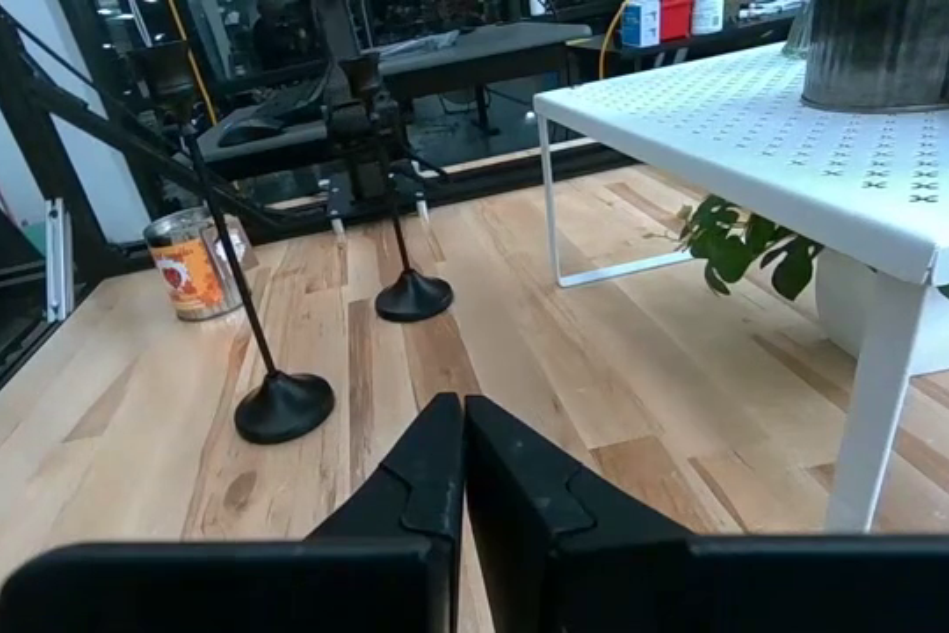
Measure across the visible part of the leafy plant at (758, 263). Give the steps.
True size ≈ 8.8 cm
Endpoints: (683, 229), (806, 285)
Size in pixels = √((806 - 683)² + (285 - 229)²) = 135 px
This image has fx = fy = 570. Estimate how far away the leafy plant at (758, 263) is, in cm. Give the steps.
Depth = focal length × true size / size in pixels = 570 × 8.8 / 135 = 37.2 cm
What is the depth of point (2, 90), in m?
0.601
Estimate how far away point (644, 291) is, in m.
0.455
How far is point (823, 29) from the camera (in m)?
0.252
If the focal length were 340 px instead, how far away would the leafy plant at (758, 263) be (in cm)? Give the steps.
Depth = focal length × true size / size in pixels = 340 × 8.8 / 135 = 22.2 cm
